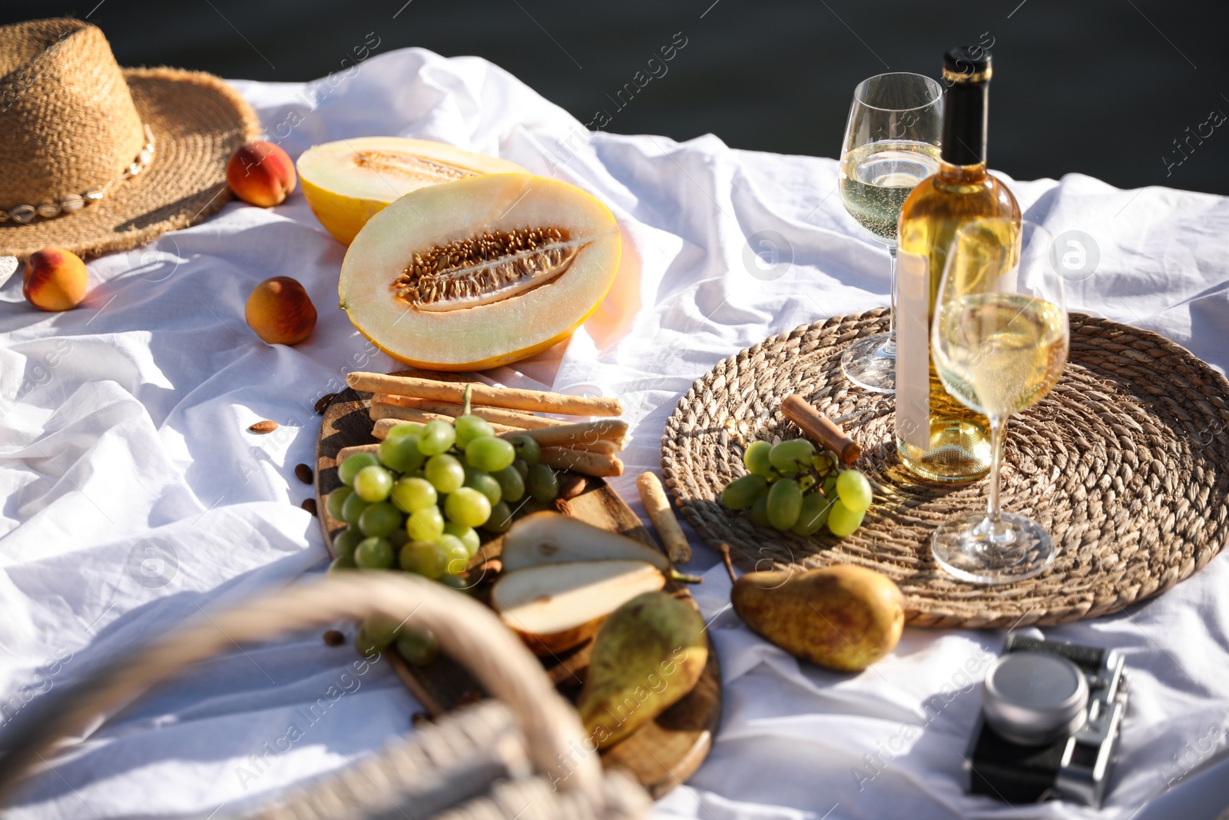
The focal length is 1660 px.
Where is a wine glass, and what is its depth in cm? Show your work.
Position in the image: (997, 376)
Endpoints: (992, 583), (1002, 219)
Apparent size = √((1002 - 992)² + (583 - 219)²) = 364 px
Physical size ≈ 20.0 cm
Depth = focal length × physical size / apparent size = 1660 × 20.0 / 364 = 91.2 cm
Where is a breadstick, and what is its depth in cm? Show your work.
Position in the image: (485, 395)
Endpoints: (346, 380), (621, 410)
Apparent size = √((621 - 346)² + (410 - 380)²) = 277 px
Physical size ≈ 19.0 cm
Depth = focal length × physical size / apparent size = 1660 × 19.0 / 277 = 113.9 cm
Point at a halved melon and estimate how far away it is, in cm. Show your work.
Position in the image: (478, 270)
Endpoints: (341, 301), (621, 240)
Apparent size = √((621 - 341)² + (301 - 240)²) = 287 px
Physical size ≈ 21.2 cm
Depth = focal length × physical size / apparent size = 1660 × 21.2 / 287 = 122.6 cm
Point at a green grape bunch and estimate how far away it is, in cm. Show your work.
Position in the image: (433, 496)
Endpoints: (335, 537), (541, 451)
Apparent size = √((541 - 335)² + (537 - 451)²) = 223 px
Physical size ≈ 13.3 cm
Depth = focal length × physical size / apparent size = 1660 × 13.3 / 223 = 99.0 cm
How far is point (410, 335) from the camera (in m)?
1.191
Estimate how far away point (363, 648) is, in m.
0.954
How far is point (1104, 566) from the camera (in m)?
0.974
